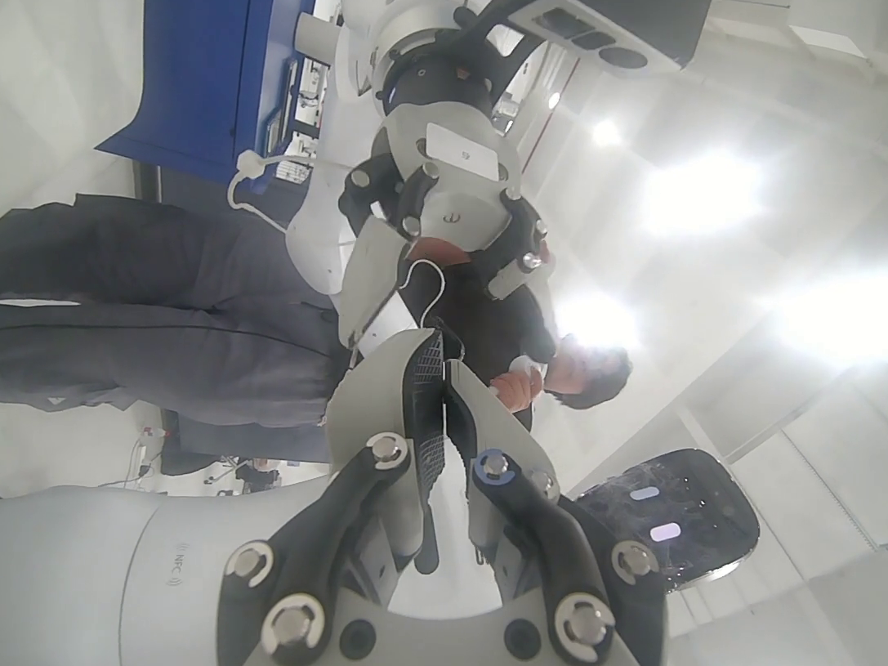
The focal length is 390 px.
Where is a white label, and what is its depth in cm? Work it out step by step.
Pixel: (451, 148)
Opposite edges: (426, 138), (498, 165)
Size in the image = √((498 - 426)² + (165 - 138)²) = 77 px
Actual size ≈ 3.8 cm
Distance from the camera = focal length × actual size / size in the image = 390 × 3.8 / 77 = 19.2 cm
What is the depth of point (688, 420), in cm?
525.4
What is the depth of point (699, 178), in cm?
526.3
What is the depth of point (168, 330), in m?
0.660
